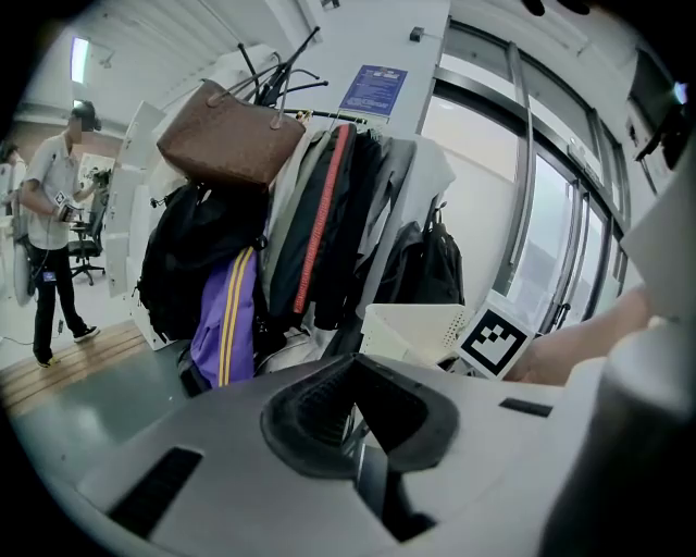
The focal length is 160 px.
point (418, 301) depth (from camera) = 0.47 meters
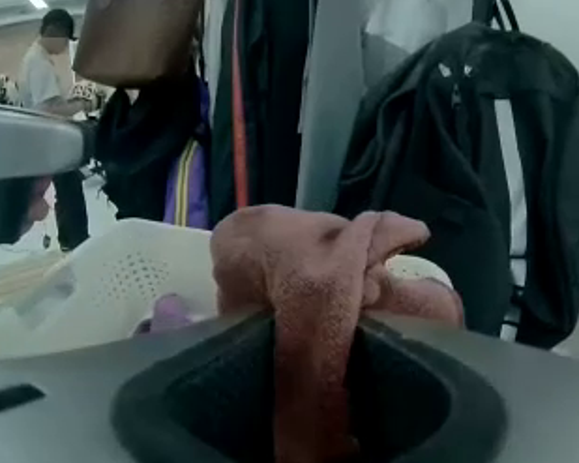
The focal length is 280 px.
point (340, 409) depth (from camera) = 0.11 meters
